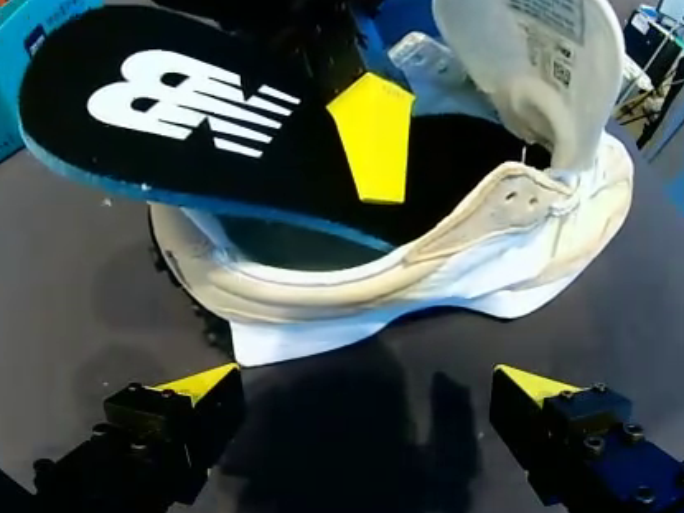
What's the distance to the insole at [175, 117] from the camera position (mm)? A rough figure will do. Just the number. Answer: 68
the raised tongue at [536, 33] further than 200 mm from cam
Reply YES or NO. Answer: NO
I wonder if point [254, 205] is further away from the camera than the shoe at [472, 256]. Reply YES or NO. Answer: NO
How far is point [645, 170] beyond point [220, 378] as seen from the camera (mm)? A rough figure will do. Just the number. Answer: 147
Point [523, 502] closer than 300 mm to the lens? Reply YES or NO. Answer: YES
